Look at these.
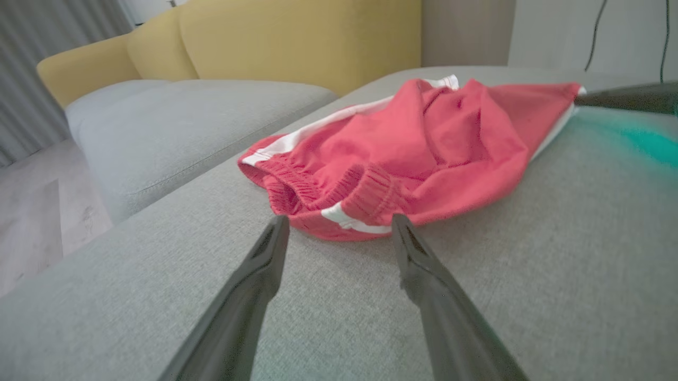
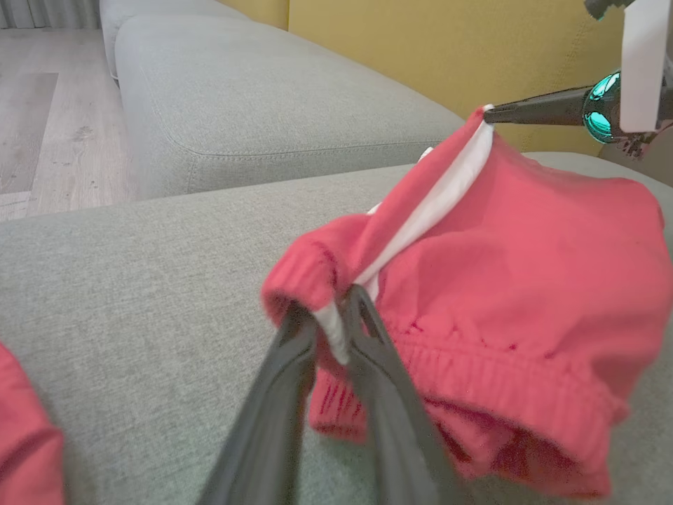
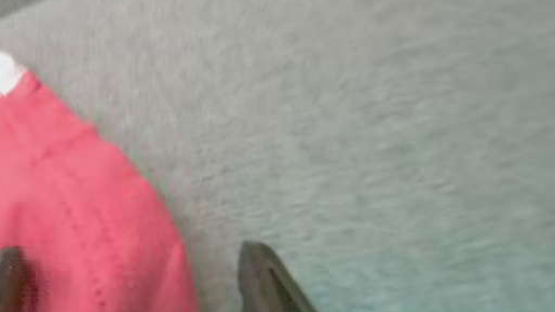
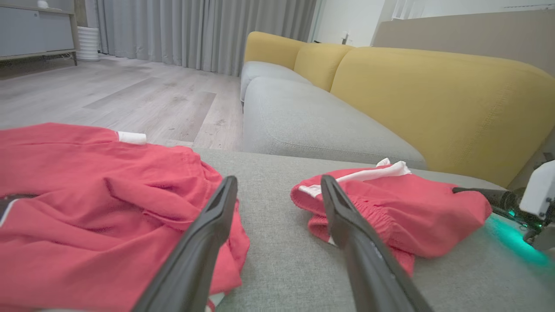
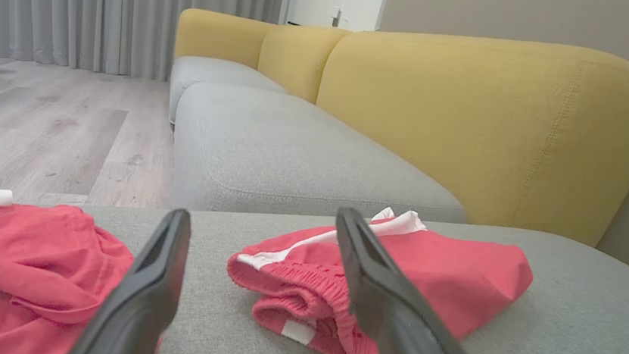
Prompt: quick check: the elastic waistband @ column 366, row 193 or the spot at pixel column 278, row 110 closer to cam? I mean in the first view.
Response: The elastic waistband @ column 366, row 193.

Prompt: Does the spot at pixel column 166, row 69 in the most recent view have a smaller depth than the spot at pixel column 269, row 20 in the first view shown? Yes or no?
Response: No.

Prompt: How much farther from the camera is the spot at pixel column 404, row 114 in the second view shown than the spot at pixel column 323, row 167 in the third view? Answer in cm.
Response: 45.8 cm.

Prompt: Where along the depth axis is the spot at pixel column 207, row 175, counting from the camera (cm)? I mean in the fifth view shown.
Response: About 64.5 cm.

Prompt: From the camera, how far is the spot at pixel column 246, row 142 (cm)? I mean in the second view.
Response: About 43.4 cm.

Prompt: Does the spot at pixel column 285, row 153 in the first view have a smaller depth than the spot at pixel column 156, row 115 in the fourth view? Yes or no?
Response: Yes.

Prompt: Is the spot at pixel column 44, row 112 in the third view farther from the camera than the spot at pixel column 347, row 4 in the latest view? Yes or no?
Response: No.

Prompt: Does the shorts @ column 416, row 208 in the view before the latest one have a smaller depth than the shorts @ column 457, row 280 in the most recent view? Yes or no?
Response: Yes.

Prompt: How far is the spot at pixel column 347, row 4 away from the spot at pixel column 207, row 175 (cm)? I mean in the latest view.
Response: About 189.1 cm.

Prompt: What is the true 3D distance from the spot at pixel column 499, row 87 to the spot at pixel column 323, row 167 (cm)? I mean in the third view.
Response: About 4.1 cm.

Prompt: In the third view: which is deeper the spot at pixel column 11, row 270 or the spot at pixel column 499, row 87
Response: The spot at pixel column 499, row 87.

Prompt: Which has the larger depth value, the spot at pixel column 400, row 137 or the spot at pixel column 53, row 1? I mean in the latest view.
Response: The spot at pixel column 53, row 1.

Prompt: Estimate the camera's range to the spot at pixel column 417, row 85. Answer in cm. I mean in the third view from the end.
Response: About 13.8 cm.

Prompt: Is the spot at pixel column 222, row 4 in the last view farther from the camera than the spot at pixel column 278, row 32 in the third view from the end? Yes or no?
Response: Yes.

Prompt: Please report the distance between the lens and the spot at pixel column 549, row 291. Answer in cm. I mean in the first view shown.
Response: About 13.5 cm.

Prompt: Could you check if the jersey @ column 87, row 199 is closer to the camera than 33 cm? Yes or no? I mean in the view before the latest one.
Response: Yes.

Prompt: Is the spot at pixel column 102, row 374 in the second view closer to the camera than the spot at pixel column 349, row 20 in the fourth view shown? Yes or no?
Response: Yes.

